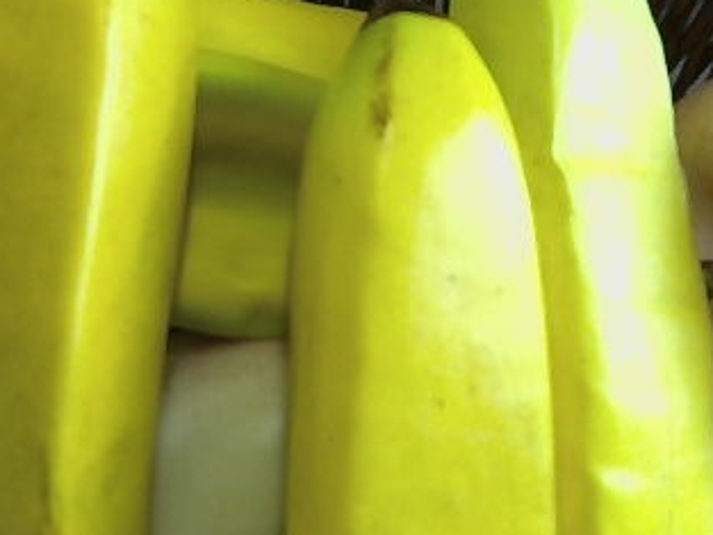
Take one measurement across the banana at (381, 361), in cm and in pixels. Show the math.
Actual size ≈ 3.7 cm
Edges: (290, 359), (547, 367)
Size in pixels = sqrt((547 - 290)^2 + (367 - 359)^2) = 257 px
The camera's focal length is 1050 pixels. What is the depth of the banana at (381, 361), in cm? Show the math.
Distance = focal length * actual size / size in pixels = 1050 * 3.7 / 257 = 15.1 cm
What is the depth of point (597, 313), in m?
0.162
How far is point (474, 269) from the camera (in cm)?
14.8
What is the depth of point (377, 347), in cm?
14.4
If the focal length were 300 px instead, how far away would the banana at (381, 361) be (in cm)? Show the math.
Distance = focal length * actual size / size in pixels = 300 * 3.7 / 257 = 4.3 cm
